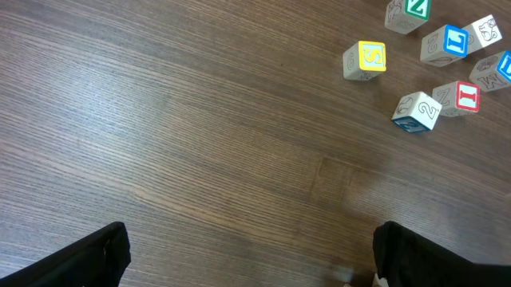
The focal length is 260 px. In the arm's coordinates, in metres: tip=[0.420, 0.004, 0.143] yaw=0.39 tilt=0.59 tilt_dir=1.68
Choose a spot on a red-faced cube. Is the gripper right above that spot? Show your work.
Red-faced cube: pixel (458, 95)
Spot straight below the gripper: (225, 196)
Gap right in the image ≈ 0.240 m
Gap up in the image ≈ 0.106 m
Image right, in the arm's axes = (cos(yaw), sin(yaw)) = (cos(0.39), sin(0.39)) = (0.925, 0.380)
Image up, in the arm's axes = (-sin(yaw), cos(yaw)) = (-0.380, 0.925)
Move = gap right × image right + gap up × image up = 0.240 × (0.925, 0.380) + 0.106 × (-0.380, 0.925) = (0.182, 0.189) m
Target = tip + move = (0.420, 0.004) + (0.182, 0.189) = (0.602, 0.193) m
Distance to move = √(0.182² + 0.189²) = 0.262 m
Lined up (within 0.02 m)? 0.262 ≥ 0.02, so no
